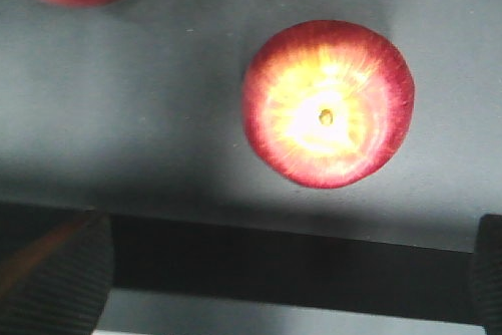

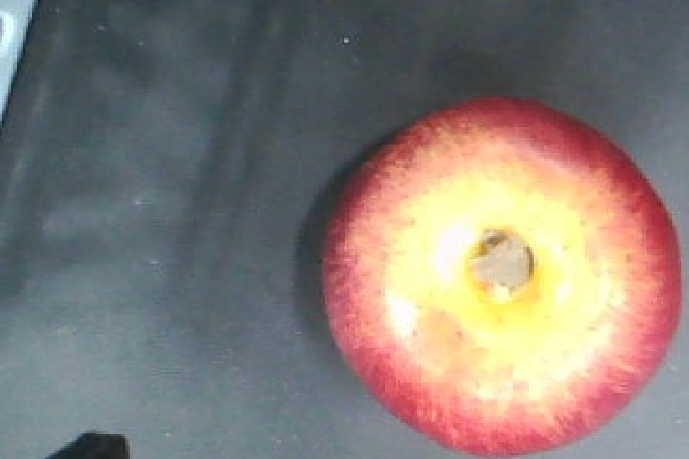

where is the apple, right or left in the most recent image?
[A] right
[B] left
A
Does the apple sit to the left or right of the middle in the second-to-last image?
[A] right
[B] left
A
